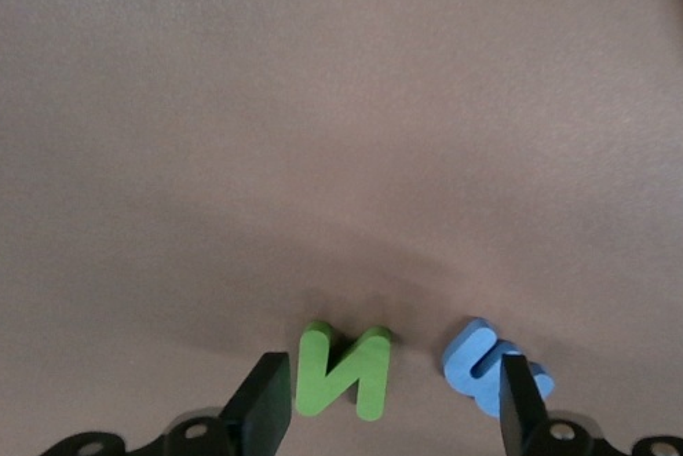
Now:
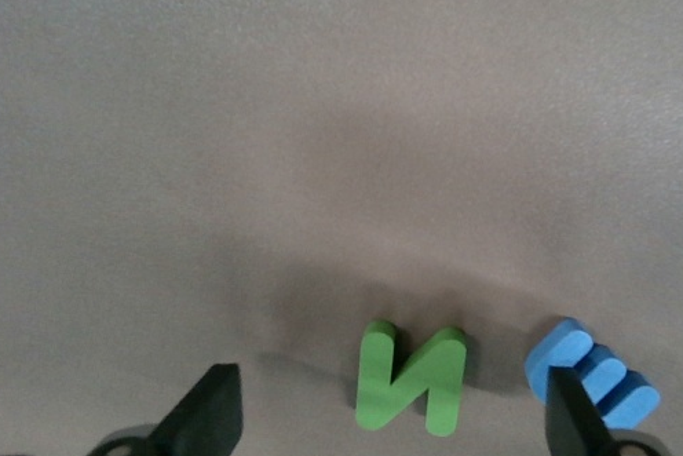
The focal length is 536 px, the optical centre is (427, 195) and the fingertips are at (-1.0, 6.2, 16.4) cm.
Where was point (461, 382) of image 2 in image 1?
[387, 373]
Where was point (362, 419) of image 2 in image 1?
[301, 406]
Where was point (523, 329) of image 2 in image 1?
[440, 328]
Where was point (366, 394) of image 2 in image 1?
[305, 385]
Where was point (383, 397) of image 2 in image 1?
[319, 387]
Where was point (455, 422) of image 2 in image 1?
[381, 408]
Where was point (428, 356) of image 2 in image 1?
[359, 350]
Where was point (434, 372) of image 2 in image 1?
[364, 364]
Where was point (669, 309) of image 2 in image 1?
[562, 309]
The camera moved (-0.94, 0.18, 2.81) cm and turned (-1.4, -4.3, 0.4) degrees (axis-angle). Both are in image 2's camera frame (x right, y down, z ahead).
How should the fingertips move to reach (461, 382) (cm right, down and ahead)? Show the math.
Match in image 1: (387, 373)
Lens distortion: small
With the camera's turn undone = (387, 373) rotated by (1.4, 4.3, -0.4) degrees = (429, 358)
Shift in x = 429 − 461 = -32 px
Pixels from centre = 429 − 427 = 2 px
Depth = (focal length × move right − pixels from centre × move ahead) / shift = (536 × (-0.94) − 2 × 2.81) / (-32) = (-503.84 − 5.62) / (-32) = -509.46 / (-32) = 15.9 cm
Right of the camera = (x − centre x) × depth / focal length = (461 − 427) × 15.9 / 536 = 1.0 cm
Down from the camera = (y − centre y) × depth / focal length = (382 − 195) × 15.9 / 536 = 5.5 cm
From the fingertips = (right, down, depth) − fingertips = (1.0, 5.5, 15.9) − (-1.0, 6.2, 16.4) = (2.0, -0.7, -0.5) cm
If I closed now, would that point be between the fingertips? maybe
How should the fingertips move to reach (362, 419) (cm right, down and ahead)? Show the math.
Match in image 1: (301, 406)
Lens distortion: small
With the camera's turn undone = (301, 406) rotated by (1.4, 4.3, -0.4) degrees = (345, 389)
Shift in y = 389 − 419 = -30 px
Pixels from centre = 389 − 195 = 194 px
Depth = (focal length × move down − pixels from centre × move ahead) / shift = (536 × 0.18 − 194 × 2.81) / (-30) = (96.48 − 545.14) / (-30) = -448.66 / (-30) = 15.0 cm
Right of the camera = (x − centre x) × depth / focal length = (362 − 427) × 15.0 / 536 = -1.8 cm
Down from the camera = (y − centre y) × depth / focal length = (419 − 195) × 15.0 / 536 = 6.3 cm
From the fingertips = (right, down, depth) − fingertips = (-1.8, 6.3, 15.0) − (-1.0, 6.2, 16.4) = (-0.8, 0.1, -1.4) cm
If I closed now, would that point be between the fingertips? yes
